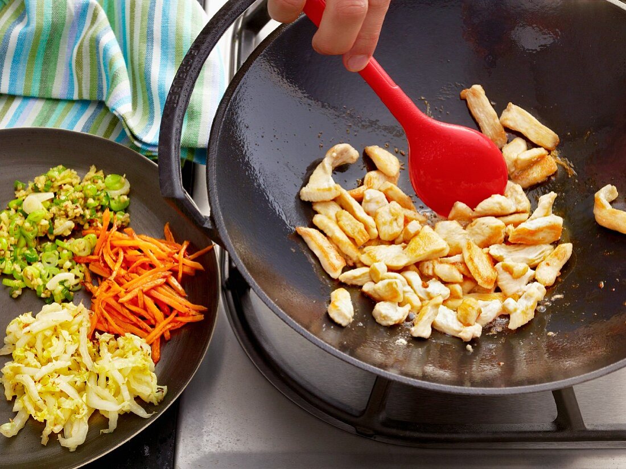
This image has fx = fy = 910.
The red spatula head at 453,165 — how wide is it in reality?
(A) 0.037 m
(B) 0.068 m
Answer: (B)
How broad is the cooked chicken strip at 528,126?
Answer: 0.014 m
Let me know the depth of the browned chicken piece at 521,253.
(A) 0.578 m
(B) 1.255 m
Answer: (A)
